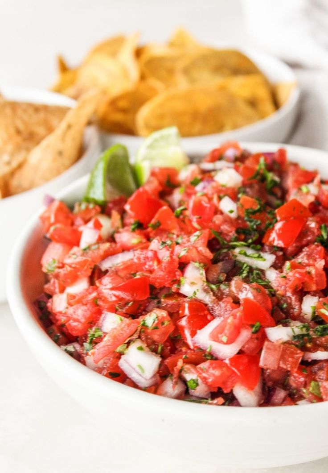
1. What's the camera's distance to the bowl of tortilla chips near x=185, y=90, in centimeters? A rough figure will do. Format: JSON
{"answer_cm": 50}
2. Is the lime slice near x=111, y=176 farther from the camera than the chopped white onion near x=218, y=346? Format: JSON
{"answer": true}
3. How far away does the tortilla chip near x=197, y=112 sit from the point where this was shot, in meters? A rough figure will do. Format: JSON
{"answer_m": 0.50}
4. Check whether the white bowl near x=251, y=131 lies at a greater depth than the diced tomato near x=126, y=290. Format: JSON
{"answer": true}
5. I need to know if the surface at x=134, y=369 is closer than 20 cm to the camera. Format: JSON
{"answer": false}
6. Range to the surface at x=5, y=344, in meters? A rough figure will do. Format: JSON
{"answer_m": 0.40}
